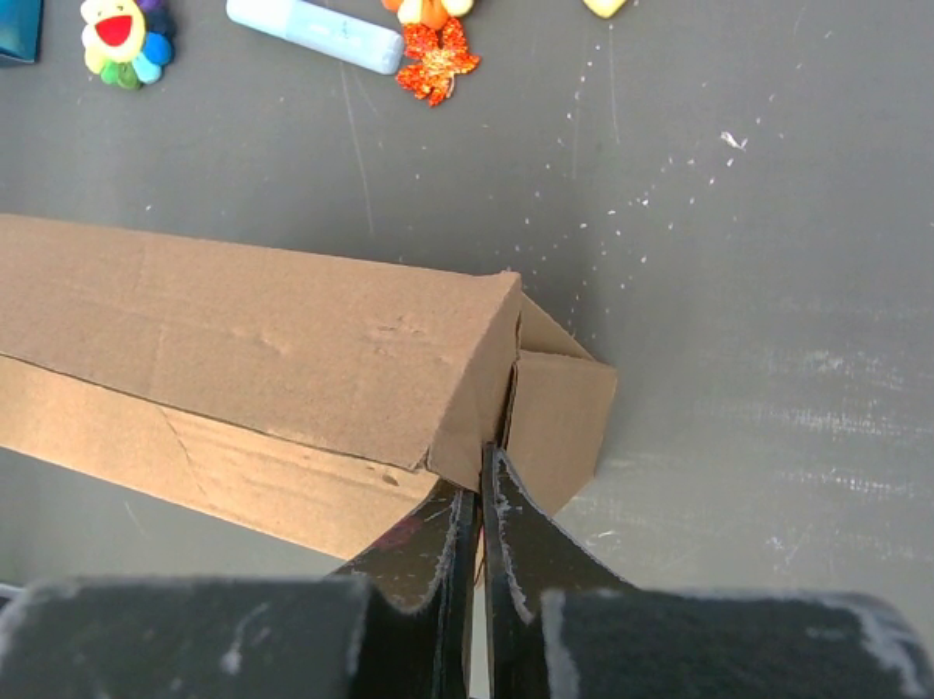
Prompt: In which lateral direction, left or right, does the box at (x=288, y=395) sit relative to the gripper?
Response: left

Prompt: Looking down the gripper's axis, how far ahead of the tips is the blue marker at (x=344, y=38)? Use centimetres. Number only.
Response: 28.9

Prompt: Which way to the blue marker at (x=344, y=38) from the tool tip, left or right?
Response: left

